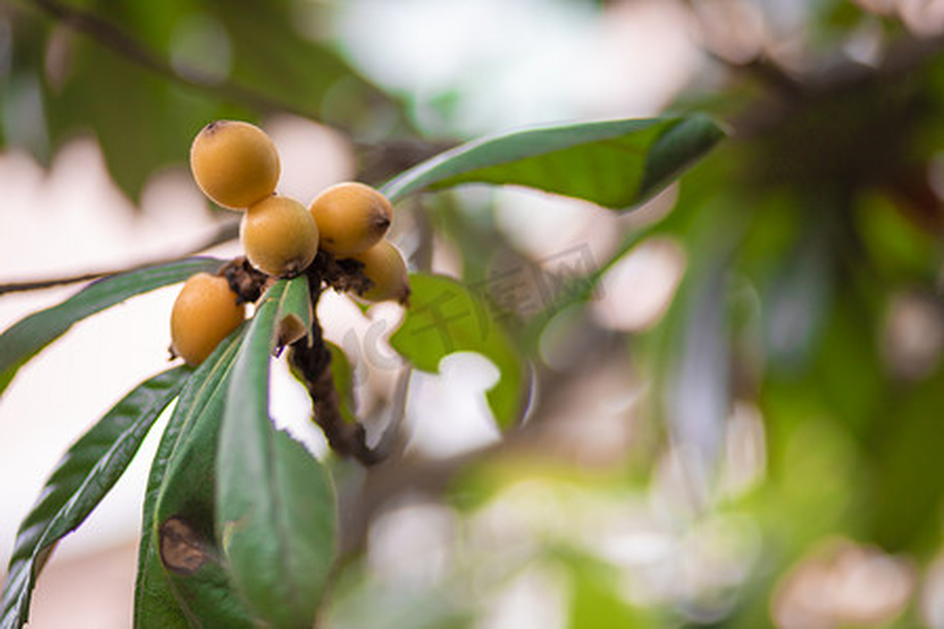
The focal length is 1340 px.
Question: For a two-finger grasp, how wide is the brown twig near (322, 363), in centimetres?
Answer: 1.4 cm wide.

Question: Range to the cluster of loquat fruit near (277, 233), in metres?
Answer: Looks like 0.461 m.

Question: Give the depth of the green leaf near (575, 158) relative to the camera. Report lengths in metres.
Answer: That's 0.554 m.

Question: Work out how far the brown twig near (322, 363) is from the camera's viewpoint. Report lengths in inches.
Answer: Maybe 20.0 in.

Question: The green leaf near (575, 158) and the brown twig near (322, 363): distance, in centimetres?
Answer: Looks like 13.8 cm.

